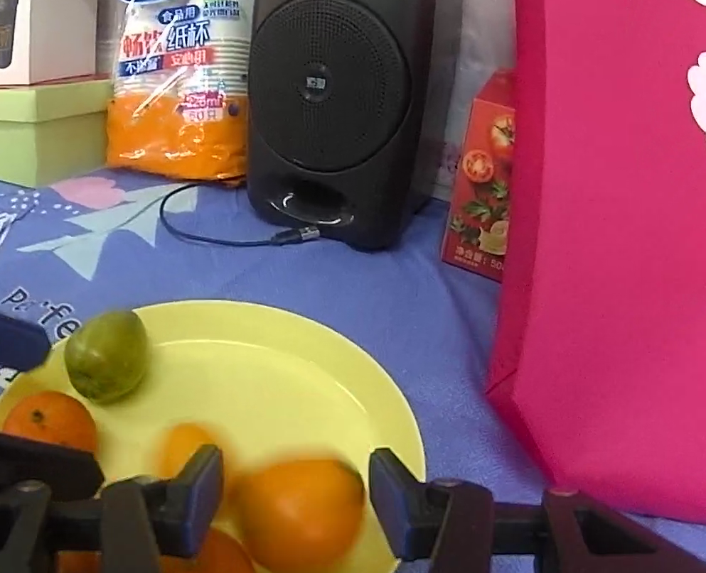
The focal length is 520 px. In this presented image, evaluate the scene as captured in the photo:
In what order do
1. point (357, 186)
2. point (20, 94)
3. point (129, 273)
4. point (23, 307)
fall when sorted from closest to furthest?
point (23, 307)
point (129, 273)
point (357, 186)
point (20, 94)

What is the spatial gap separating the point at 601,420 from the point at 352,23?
256mm

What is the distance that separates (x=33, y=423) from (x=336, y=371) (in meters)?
0.137

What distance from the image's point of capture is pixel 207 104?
406 millimetres

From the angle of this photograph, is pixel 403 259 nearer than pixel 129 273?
No

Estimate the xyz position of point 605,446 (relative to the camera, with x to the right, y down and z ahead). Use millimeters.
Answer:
(101, 60, 185)

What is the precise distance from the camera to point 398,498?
105 mm

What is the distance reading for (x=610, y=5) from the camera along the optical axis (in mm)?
209

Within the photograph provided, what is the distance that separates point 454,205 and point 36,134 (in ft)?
1.146

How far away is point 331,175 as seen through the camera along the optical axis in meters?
0.342

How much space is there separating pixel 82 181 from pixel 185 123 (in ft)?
0.364

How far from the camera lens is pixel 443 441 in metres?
0.223

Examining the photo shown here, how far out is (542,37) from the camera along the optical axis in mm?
211

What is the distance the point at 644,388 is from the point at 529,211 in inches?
3.44

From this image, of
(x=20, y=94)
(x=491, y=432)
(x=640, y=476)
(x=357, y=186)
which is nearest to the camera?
(x=640, y=476)

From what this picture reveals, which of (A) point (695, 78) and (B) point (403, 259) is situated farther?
(B) point (403, 259)

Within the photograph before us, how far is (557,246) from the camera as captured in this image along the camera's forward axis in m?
0.191

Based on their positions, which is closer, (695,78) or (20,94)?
(695,78)

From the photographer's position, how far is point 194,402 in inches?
8.92

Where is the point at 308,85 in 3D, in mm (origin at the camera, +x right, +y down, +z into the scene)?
(-26, -130, 323)

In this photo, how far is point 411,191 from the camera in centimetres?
35.6

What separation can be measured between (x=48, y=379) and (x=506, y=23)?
15.77 inches

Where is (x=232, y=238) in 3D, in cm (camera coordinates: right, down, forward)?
(-8.2, -3.3, 35.6)
